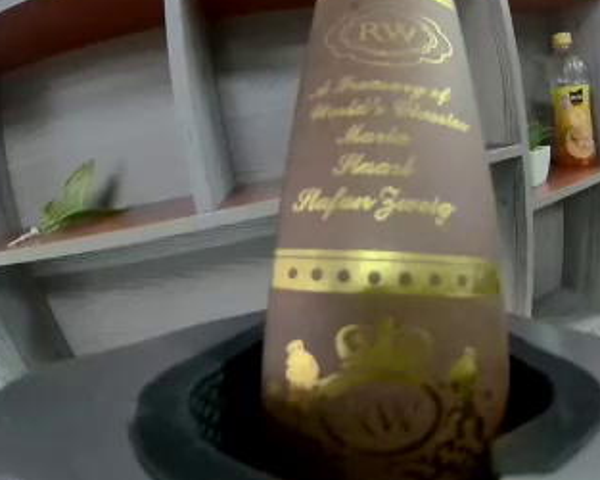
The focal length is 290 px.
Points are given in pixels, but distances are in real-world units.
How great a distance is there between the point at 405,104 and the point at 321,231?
0.037 m

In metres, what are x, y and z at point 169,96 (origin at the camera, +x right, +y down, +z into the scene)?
(-0.157, -0.155, 0.303)

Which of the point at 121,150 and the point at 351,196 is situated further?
the point at 121,150

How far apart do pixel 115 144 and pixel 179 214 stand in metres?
0.165

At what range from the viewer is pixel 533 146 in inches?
10.72

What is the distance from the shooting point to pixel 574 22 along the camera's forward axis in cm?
23.7

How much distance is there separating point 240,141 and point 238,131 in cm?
1.2

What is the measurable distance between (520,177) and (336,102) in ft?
0.944

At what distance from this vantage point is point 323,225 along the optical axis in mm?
61

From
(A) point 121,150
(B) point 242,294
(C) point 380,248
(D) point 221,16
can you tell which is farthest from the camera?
(B) point 242,294

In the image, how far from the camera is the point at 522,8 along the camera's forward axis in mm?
262

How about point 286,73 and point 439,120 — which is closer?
point 439,120

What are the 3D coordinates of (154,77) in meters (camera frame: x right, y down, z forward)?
(-0.177, -0.175, 0.293)

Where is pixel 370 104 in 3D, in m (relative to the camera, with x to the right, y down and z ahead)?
(0.016, -0.032, 0.062)

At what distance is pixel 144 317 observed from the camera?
0.387 metres

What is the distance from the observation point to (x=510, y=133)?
0.236 meters

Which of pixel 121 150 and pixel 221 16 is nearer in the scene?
pixel 221 16

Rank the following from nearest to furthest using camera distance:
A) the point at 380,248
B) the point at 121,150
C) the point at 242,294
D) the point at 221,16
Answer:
the point at 380,248 < the point at 221,16 < the point at 121,150 < the point at 242,294

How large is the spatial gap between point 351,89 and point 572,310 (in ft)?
2.069

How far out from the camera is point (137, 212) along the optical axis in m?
0.292

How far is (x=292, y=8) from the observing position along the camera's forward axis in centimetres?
27.5

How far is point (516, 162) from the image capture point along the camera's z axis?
0.242m

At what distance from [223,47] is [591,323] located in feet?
2.370
